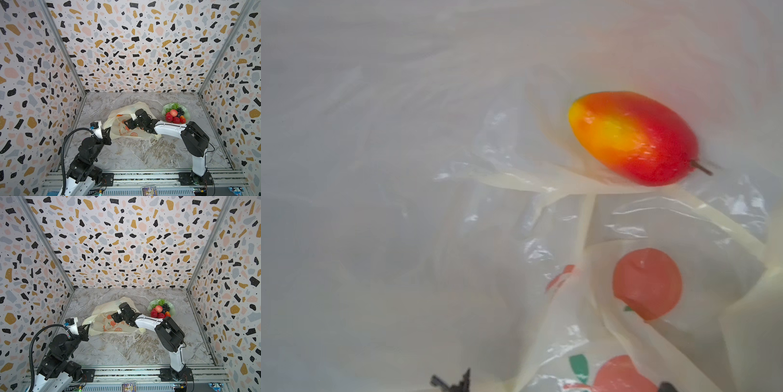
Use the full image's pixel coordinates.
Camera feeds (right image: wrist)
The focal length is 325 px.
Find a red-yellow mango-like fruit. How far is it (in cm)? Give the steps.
Location: (634, 137)
Opposite edges: (572, 103), (696, 169)
Size in the image = √((696 - 572)² + (169 - 103)²) = 140 px
Real size ≈ 9.8 cm
Depth = focal length · real size / size in the image = 325 · 9.8 / 140 = 22.8 cm
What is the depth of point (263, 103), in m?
0.366
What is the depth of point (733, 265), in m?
0.196
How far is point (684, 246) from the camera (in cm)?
21.1
